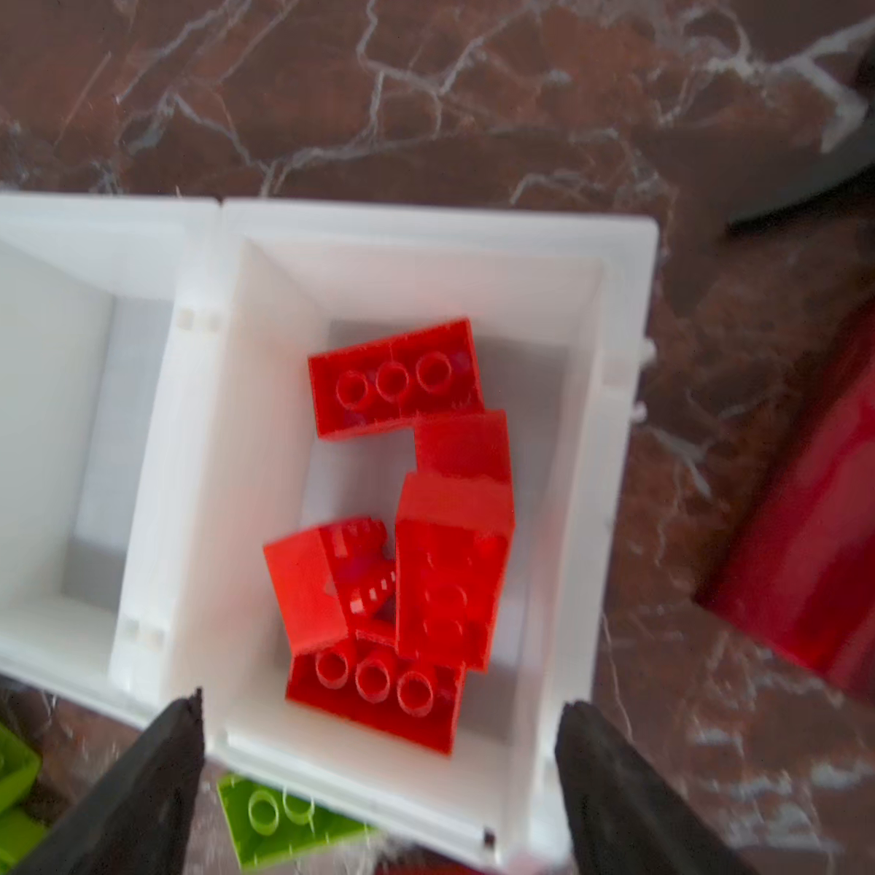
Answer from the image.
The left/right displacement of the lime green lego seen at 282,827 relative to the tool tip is 3 cm to the left.
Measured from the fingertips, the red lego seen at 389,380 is 12 cm away.
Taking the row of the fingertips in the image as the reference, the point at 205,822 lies below it.
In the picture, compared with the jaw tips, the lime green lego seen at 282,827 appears lower.
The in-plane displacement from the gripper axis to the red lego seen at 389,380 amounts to 1 cm to the right and 2 cm up.
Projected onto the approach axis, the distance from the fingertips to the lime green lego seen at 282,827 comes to 5 cm.
